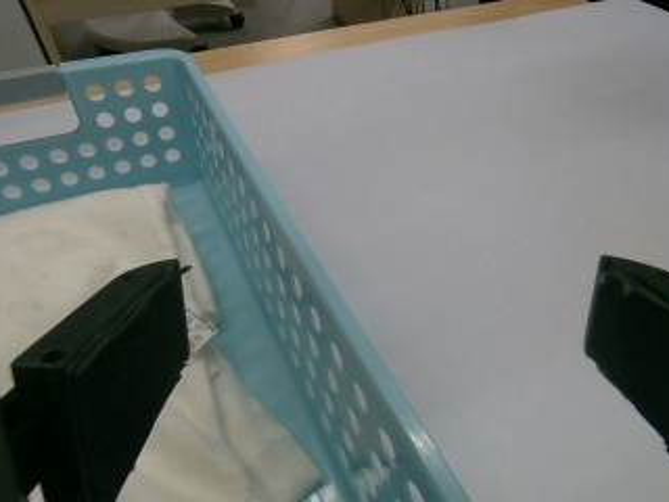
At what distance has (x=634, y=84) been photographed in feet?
1.37

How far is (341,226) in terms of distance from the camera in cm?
27.8

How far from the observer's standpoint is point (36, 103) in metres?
0.40

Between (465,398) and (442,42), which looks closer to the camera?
(465,398)

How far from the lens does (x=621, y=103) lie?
39.2 centimetres

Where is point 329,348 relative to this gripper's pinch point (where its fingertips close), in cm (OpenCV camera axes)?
(-1.2, 2.4, 3.4)

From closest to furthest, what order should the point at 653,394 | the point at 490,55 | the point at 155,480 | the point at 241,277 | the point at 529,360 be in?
the point at 653,394 < the point at 155,480 < the point at 529,360 < the point at 241,277 < the point at 490,55

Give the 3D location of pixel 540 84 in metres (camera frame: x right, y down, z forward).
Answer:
(0.188, -0.152, 0.412)

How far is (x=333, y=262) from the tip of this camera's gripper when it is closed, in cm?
14.6

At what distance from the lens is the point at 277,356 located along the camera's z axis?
0.21 m

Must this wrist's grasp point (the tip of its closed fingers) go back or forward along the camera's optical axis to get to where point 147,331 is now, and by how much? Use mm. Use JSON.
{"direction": "back", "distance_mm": 36}

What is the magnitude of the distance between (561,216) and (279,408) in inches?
8.46

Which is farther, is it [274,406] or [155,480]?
[274,406]

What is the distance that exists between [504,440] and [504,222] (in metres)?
0.14

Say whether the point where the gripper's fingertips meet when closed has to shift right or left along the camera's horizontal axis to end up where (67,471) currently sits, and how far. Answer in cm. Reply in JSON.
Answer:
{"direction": "left", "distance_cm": 4.6}

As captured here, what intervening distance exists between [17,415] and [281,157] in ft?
0.91

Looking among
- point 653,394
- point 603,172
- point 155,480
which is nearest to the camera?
point 653,394

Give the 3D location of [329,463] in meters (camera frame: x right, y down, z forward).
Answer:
(-0.002, 0.085, 0.181)

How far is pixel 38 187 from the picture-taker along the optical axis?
0.856 ft

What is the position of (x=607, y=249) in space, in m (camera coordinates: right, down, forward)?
(0.164, -0.001, 0.271)

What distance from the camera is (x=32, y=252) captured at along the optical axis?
19.6 cm

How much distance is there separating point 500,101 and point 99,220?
1.078 feet

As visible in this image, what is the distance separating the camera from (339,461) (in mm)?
172

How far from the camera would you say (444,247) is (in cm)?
26.9

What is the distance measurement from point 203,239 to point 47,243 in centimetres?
8.2

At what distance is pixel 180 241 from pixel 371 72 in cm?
27.1

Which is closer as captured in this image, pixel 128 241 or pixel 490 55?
pixel 128 241
